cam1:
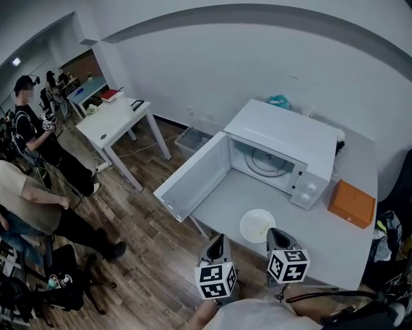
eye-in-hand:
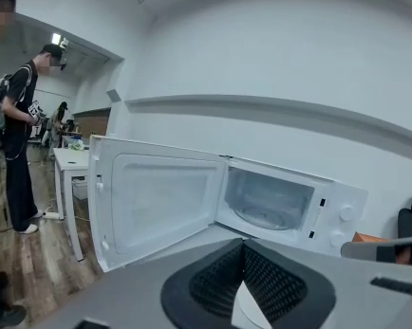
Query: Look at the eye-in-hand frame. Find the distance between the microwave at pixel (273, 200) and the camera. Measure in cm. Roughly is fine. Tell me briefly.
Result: Depth: 63 cm.
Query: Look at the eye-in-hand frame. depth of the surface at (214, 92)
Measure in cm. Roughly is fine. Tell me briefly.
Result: Maybe 121 cm.
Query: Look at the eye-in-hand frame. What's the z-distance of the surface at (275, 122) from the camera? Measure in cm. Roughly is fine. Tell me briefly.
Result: That's 104 cm.
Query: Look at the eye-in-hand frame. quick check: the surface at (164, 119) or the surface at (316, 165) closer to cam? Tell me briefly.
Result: the surface at (316, 165)
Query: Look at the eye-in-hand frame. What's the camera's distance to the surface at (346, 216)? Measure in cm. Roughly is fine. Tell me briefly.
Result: 23 cm.
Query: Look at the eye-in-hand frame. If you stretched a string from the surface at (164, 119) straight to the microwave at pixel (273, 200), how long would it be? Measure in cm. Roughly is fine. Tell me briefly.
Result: Around 158 cm.
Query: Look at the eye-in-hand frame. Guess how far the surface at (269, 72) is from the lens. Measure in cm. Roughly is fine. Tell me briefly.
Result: The depth is 94 cm.
